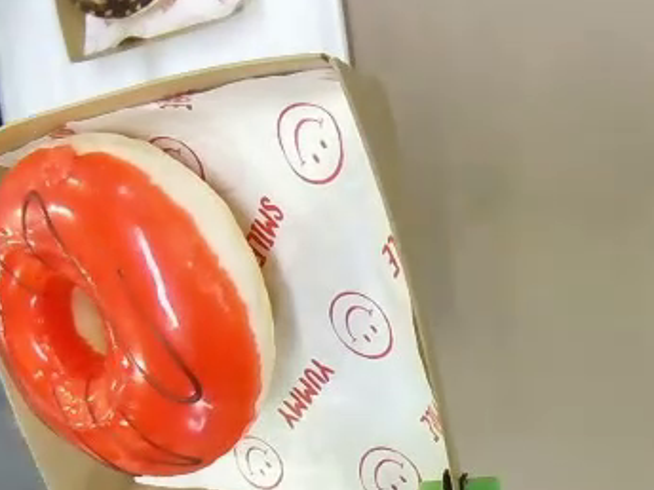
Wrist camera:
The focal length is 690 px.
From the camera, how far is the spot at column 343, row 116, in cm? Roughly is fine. Approximately 14 centimeters.
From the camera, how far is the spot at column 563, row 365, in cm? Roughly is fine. Approximately 47 centimeters.
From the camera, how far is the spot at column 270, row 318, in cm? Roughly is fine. Approximately 17 centimeters.
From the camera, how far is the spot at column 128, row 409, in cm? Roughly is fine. Approximately 16 centimeters.
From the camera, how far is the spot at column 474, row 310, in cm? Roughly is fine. Approximately 47 centimeters.
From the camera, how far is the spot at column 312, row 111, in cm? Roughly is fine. Approximately 15 centimeters.
